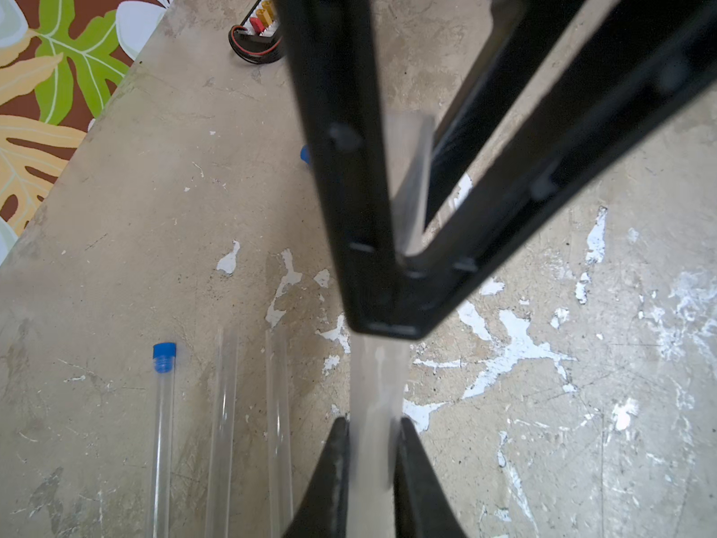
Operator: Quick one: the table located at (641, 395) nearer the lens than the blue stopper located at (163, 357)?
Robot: yes
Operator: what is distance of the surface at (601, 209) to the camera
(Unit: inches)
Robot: The surface at (601, 209) sits about 8.0 in away.
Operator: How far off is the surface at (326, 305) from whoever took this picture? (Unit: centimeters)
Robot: Its depth is about 24.1 cm.
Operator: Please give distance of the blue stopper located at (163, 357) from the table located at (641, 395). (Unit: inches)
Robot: 13.1 in
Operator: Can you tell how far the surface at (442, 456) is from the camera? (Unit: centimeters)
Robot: 18.5 cm from the camera.
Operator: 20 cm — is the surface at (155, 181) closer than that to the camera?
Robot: no
